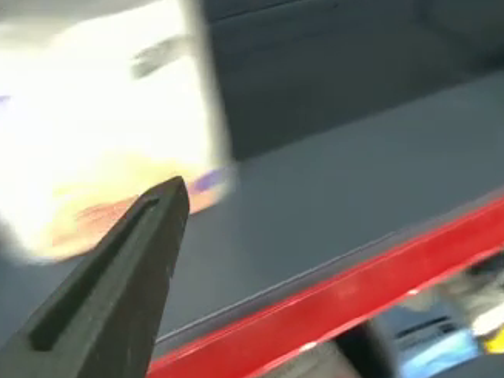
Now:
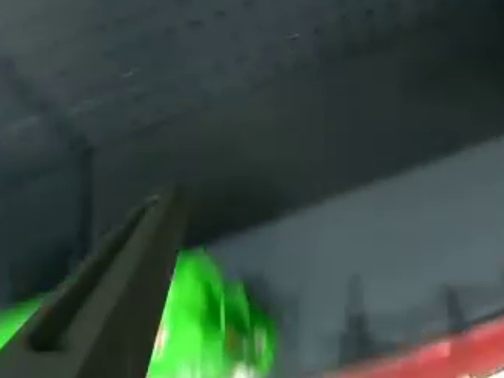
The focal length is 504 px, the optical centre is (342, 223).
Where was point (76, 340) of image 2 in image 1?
on the gripper
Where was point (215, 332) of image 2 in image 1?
out of view
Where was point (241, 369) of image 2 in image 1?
out of view
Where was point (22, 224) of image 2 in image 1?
out of view
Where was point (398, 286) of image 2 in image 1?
out of view
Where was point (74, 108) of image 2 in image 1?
out of view
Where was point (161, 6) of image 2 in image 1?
out of view
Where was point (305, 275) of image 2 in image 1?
out of view
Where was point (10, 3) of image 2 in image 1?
out of view
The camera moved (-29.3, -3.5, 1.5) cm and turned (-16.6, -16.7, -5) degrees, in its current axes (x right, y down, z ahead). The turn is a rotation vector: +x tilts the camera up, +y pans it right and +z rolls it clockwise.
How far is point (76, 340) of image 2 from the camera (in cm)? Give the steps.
Match in image 1: it moves with the camera, so can't triangulate
Estimated depth ≈ 7.9 cm
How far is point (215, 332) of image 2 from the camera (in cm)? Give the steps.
Match in image 1: out of view, so can't triangulate
Estimated depth ≈ 27.7 cm
